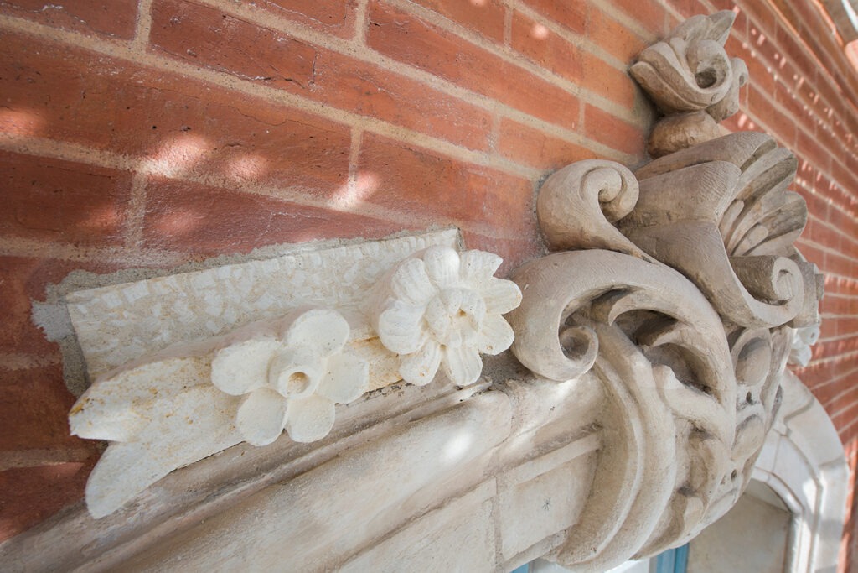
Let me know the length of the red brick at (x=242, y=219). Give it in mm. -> I'd guess 182 millimetres.
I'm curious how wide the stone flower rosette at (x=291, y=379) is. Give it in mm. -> Best guess: 84 millimetres.
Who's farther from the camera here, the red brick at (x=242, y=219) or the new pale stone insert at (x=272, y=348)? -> I think the red brick.
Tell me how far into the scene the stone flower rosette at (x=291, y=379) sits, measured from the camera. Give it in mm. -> Maybe 346 millimetres.
